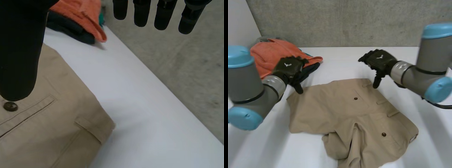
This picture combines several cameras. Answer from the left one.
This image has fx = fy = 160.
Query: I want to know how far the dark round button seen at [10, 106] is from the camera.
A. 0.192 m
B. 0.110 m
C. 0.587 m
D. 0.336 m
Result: A
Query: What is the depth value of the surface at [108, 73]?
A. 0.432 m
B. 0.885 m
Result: A
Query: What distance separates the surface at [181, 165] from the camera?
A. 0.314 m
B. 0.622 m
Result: A
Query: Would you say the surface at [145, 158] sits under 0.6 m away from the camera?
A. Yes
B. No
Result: A
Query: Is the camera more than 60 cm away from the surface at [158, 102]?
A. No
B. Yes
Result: A
